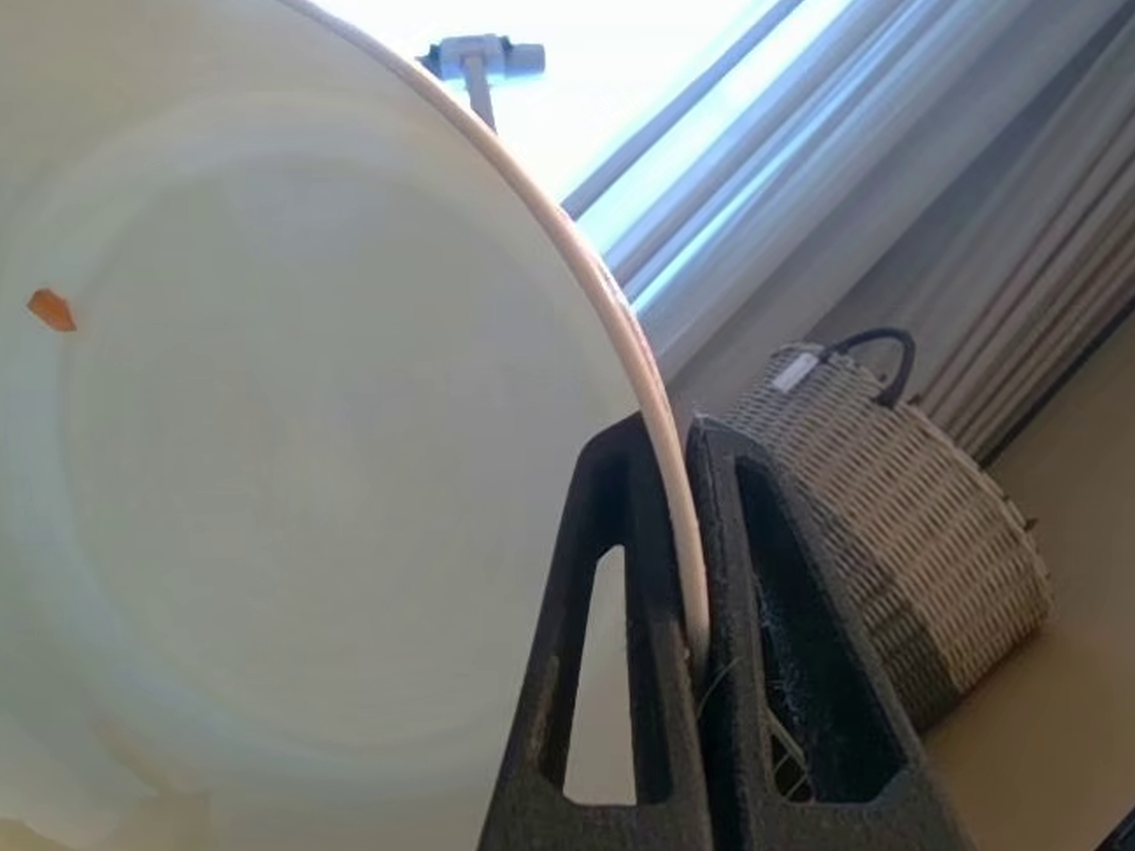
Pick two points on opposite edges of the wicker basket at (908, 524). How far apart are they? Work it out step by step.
Physical span ≈ 43.5 cm
Endpoints: (797, 344), (995, 663)
Span in the image = √((995 − 797)² + (663 − 344)²) = 375 px
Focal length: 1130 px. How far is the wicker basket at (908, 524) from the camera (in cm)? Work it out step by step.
Depth = focal length × physical span / span in the image = 1130 × 43.5 / 375 = 131.1 cm
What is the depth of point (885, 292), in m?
1.693
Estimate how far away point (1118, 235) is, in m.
1.639
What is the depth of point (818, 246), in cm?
167.5
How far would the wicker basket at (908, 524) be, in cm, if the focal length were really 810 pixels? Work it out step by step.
Depth = focal length × physical span / span in the image = 810 × 43.5 / 375 = 94.0 cm
